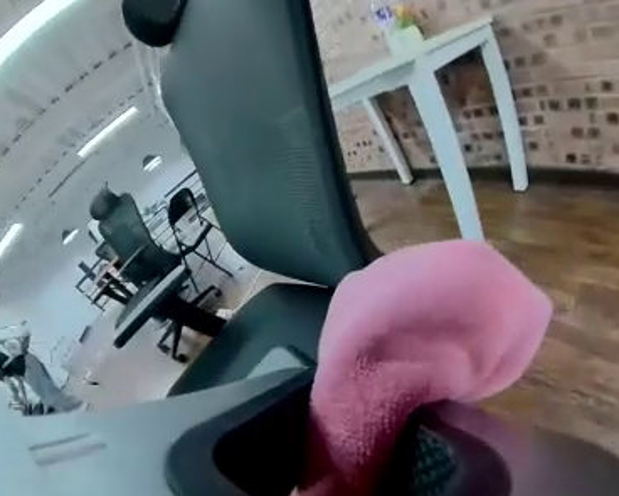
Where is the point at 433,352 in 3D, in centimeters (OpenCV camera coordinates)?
(3.9, 3.4, 7.2)

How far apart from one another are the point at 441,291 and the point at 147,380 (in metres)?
2.247

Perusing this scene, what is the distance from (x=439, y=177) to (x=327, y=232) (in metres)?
1.360

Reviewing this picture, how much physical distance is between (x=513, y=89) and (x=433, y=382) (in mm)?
1154

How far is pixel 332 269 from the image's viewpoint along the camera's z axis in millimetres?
294

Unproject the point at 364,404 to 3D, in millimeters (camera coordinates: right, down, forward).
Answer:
(16, 49, 71)

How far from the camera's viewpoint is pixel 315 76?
7.19 inches

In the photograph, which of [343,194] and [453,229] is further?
[453,229]

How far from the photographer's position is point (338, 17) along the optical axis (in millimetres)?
1025

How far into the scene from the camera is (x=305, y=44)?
0.559 feet

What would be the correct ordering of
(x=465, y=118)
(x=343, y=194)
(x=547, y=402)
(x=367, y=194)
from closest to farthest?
(x=343, y=194)
(x=547, y=402)
(x=465, y=118)
(x=367, y=194)

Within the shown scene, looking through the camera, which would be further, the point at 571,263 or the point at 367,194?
the point at 367,194

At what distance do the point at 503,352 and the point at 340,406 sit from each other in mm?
60

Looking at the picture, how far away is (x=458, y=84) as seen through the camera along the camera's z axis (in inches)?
33.95

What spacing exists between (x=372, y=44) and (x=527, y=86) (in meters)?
0.750

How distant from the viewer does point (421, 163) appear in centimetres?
137.4

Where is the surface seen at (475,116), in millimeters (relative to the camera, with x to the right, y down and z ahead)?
(721, -591, 907)

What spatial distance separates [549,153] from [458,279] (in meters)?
1.190

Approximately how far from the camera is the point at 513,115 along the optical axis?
72.0 cm

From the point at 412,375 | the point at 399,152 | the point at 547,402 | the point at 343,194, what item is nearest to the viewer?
the point at 412,375

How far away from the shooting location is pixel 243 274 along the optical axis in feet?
6.417

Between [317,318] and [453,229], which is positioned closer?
[317,318]

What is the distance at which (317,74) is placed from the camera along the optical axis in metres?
0.182
